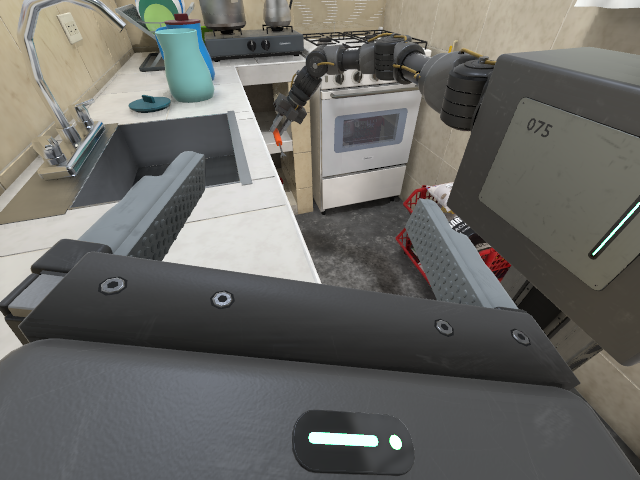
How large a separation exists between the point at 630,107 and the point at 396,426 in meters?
0.417

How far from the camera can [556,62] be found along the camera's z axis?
36.2cm

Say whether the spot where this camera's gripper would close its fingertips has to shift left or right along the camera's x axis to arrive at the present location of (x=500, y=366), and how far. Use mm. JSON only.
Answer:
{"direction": "right", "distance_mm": 42}

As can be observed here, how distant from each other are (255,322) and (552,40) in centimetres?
135.2

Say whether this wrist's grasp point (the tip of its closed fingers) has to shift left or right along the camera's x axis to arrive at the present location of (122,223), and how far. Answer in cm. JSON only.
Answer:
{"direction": "left", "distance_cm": 5.7}

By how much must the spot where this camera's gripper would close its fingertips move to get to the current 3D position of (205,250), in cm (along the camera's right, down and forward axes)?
(-16.1, 3.9, 25.6)

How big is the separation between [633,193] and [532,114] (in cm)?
15.1

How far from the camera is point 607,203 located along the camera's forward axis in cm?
32.0

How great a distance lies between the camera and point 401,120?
160.9 centimetres

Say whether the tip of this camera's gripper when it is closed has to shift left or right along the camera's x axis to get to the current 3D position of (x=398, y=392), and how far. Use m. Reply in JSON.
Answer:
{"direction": "right", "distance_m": 0.017}

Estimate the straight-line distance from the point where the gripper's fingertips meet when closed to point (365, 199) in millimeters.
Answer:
1804

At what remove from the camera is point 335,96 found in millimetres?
1372

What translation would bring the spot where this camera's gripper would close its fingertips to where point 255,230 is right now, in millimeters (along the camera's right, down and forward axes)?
(-96, 10, 288)

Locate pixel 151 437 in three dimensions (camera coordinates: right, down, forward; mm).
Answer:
(-23, 27, 38)

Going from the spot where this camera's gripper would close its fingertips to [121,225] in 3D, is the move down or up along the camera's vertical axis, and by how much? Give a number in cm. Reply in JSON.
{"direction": "down", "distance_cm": 2.0}

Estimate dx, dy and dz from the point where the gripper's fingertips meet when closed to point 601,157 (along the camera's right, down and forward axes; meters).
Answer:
(0.316, -0.067, 0.166)

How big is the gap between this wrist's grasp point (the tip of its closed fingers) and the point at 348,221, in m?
1.750

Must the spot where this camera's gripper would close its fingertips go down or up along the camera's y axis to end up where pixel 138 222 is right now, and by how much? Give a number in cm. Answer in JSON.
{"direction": "down", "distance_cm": 1.9}

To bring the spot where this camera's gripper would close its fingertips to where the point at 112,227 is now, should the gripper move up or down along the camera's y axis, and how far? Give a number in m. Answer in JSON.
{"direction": "down", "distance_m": 0.021}

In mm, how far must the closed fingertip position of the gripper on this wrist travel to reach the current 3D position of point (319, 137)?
1519
